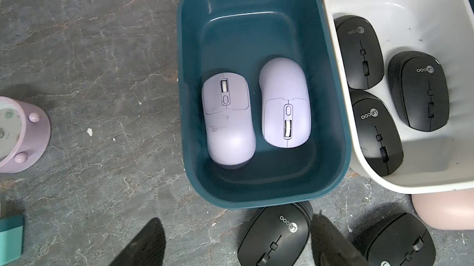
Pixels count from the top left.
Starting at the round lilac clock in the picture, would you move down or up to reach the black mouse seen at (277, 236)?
Down.
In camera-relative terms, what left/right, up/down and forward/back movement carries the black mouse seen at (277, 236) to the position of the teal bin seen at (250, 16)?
0.023 m to the left, 0.247 m up, 0.085 m forward.
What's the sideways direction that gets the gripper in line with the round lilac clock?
Left.
